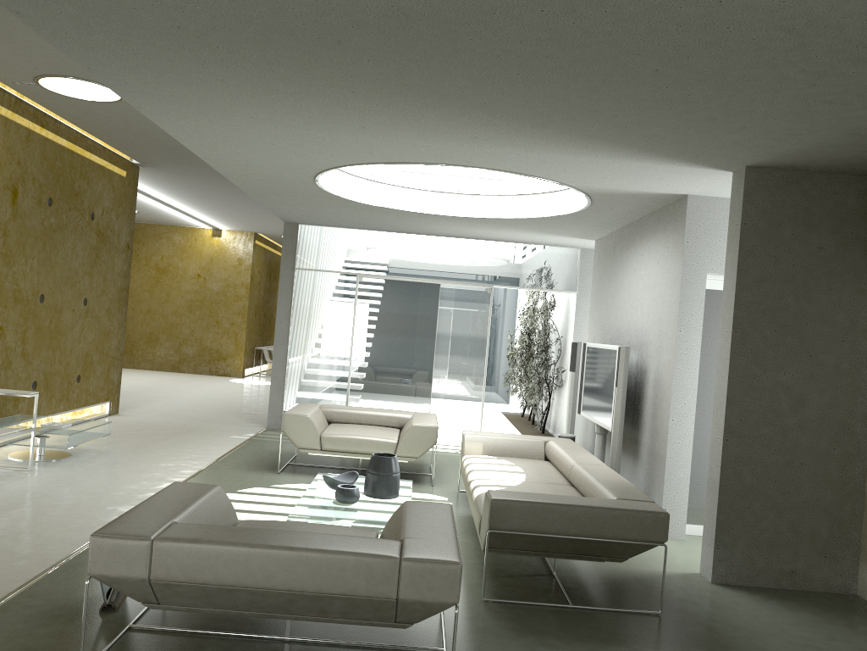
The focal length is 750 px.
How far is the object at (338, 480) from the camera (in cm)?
573.5
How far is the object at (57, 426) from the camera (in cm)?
683.8
